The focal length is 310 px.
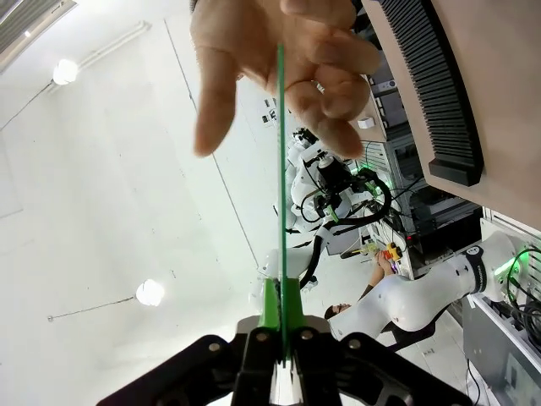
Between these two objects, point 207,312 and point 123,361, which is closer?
point 123,361

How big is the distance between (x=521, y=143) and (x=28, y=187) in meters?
5.916

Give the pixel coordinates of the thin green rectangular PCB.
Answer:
(282, 169)

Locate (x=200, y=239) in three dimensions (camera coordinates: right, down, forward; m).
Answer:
(-1.323, 0.526, 5.482)

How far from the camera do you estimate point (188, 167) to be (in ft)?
17.270

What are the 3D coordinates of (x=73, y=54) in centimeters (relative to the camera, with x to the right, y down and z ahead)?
(-381.5, -300.5, 439.9)

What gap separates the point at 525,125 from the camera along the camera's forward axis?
1.076ft

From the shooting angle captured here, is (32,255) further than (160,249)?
No

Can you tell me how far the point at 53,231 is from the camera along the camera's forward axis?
14.336ft

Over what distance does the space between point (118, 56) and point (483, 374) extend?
6.492m

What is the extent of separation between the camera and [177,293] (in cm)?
553.5

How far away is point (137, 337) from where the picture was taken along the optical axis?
5059mm

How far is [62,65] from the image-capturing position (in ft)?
8.967

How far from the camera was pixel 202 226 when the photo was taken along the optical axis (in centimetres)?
545.0

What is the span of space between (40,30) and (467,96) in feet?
19.677

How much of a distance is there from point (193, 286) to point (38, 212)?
3.219 metres

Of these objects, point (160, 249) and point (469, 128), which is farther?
point (160, 249)

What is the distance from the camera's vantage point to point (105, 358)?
14.510 feet
